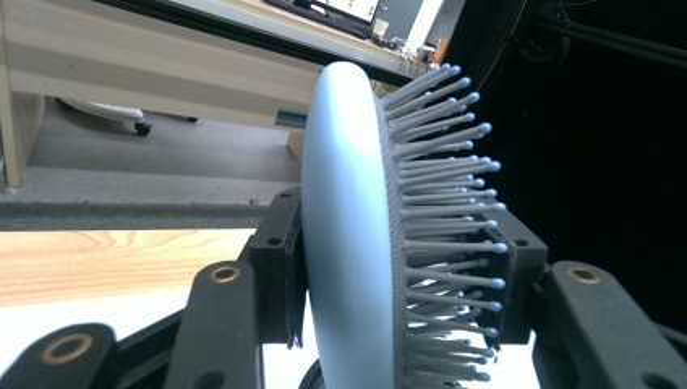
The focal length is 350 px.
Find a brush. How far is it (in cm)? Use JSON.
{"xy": [433, 256], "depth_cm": 8.7}
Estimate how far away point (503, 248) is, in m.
0.080
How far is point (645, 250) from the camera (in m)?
0.996
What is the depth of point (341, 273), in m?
0.073
